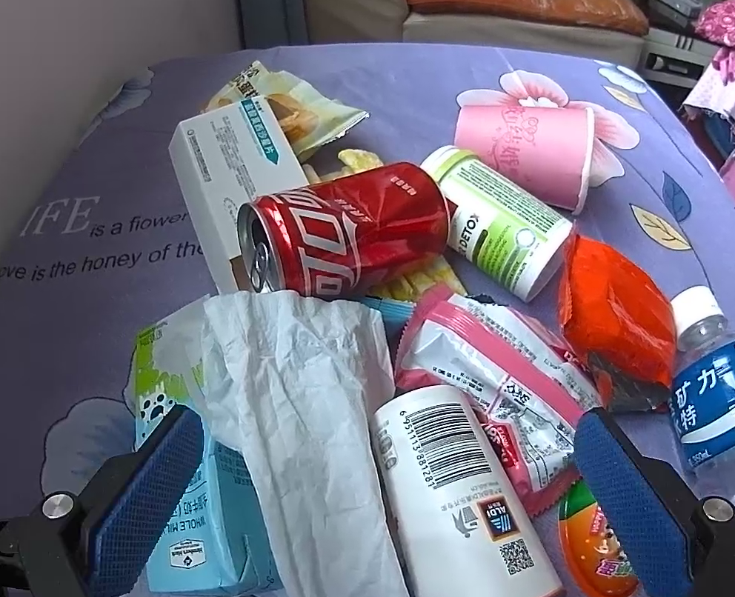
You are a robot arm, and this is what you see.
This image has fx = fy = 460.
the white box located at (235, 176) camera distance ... 25 centimetres
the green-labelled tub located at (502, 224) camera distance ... 22 centimetres
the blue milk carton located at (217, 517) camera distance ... 14 centimetres
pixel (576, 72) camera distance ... 41 centimetres
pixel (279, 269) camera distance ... 18 centimetres
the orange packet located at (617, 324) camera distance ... 17 centimetres
